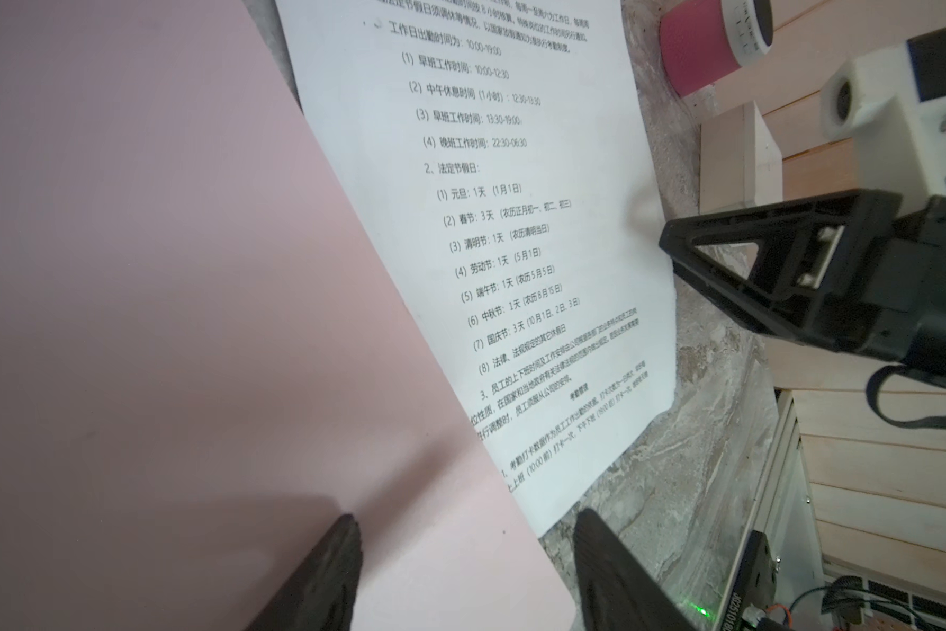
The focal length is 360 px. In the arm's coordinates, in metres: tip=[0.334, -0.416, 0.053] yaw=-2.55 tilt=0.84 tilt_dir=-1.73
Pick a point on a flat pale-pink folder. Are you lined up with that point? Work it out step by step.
Flat pale-pink folder: pixel (160, 276)
Where the gripper would land if lowered vertically: (414, 506)
Error right in the picture ~ -0.067 m
Error up in the picture ~ 0.060 m
Picture right, in the arm's axes = (cos(yaw), sin(yaw)) = (cos(-2.55), sin(-2.55)) = (-0.830, -0.558)
Picture up, in the arm's axes = (-sin(yaw), cos(yaw)) = (0.558, -0.830)
Move = error right * picture right + error up * picture up = -0.067 * (-0.830, -0.558) + 0.060 * (0.558, -0.830) = (0.089, -0.012) m
Goal = tip + move = (0.334, -0.416) + (0.089, -0.012) = (0.423, -0.428) m
Length of the move = sqrt(0.089**2 + (-0.012)**2) = 0.090 m
Lined up (within 0.02 m)? 0.090 >= 0.02, so no
